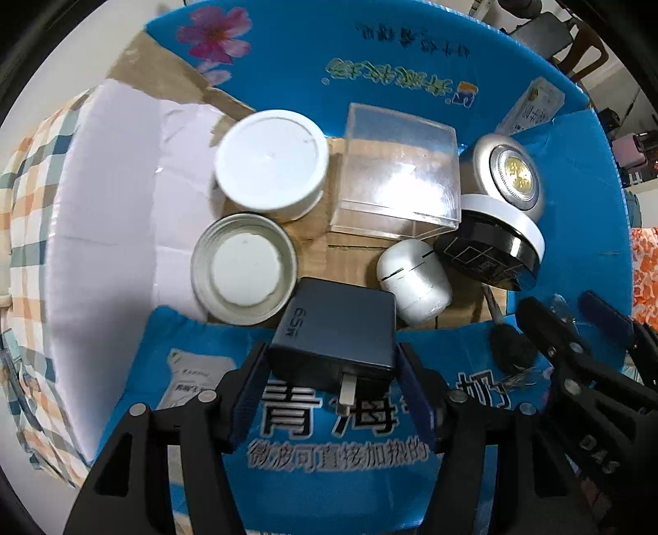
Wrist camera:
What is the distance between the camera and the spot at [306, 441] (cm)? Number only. 10.0
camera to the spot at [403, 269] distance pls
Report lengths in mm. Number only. 157
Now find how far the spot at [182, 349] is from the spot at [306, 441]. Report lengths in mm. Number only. 95
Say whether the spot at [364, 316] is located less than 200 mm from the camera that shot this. Yep.
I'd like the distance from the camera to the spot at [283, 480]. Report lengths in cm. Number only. 8.1
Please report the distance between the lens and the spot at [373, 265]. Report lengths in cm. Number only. 17.9
